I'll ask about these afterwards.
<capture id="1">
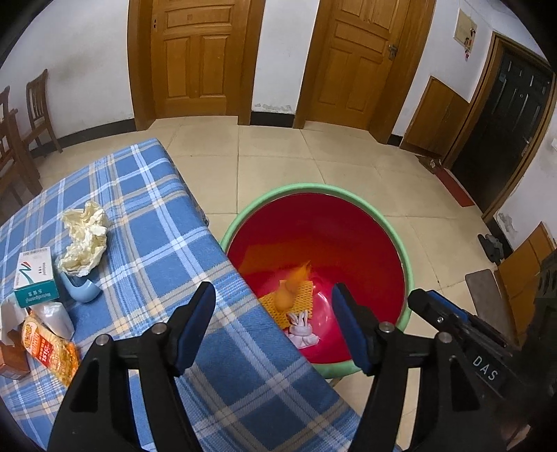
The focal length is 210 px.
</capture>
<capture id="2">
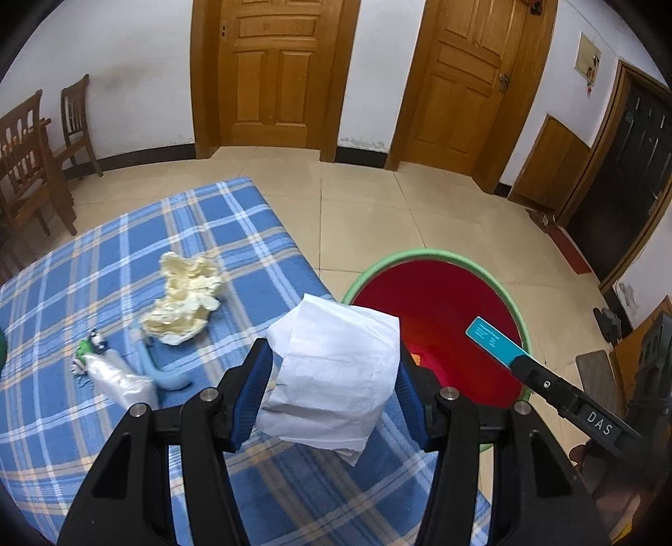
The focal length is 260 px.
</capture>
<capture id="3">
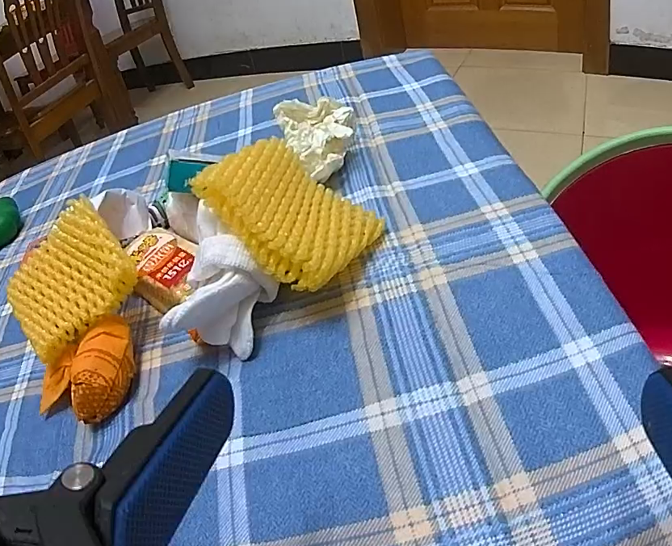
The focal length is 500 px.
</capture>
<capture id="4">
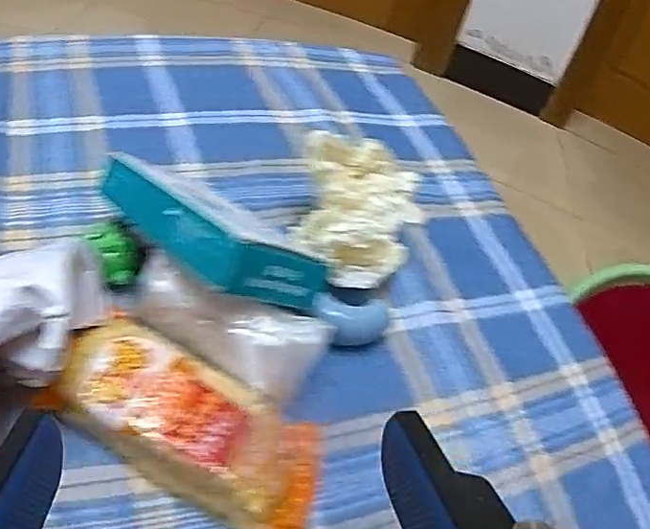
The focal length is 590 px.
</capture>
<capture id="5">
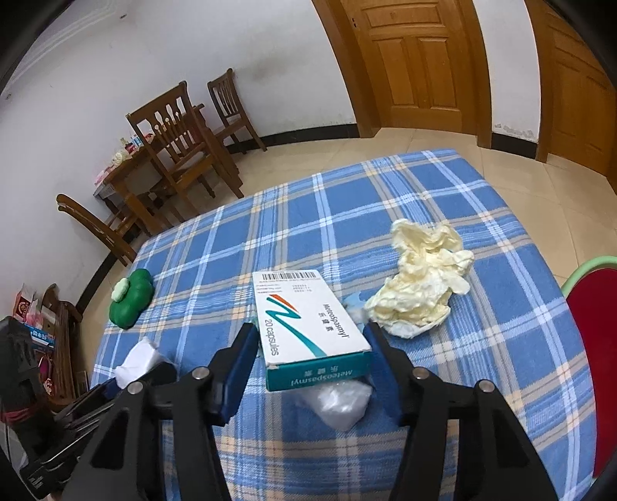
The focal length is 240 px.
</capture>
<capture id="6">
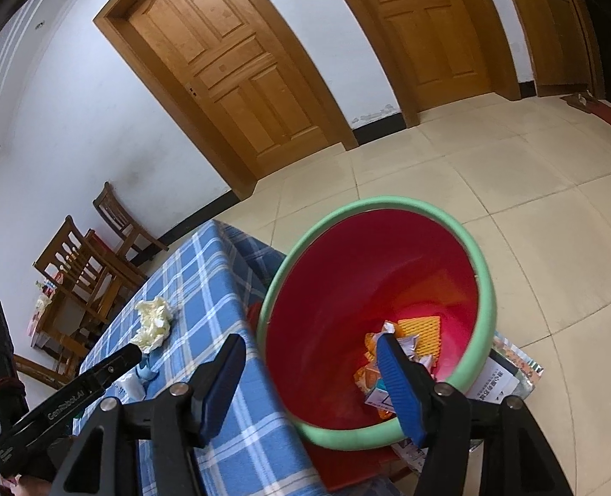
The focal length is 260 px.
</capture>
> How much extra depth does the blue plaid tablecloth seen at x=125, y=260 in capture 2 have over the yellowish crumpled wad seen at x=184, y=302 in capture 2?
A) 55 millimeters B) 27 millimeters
A)
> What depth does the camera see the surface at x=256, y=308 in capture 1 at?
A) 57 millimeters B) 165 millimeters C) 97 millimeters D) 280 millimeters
B)
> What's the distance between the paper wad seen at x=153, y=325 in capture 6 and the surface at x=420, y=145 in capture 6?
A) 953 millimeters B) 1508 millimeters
B)
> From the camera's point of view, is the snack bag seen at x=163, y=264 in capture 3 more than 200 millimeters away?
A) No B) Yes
B)
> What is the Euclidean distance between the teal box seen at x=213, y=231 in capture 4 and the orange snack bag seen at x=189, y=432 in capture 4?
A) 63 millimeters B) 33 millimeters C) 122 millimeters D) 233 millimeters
A)
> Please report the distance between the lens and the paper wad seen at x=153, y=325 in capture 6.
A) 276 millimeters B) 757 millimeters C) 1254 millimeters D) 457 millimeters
A)
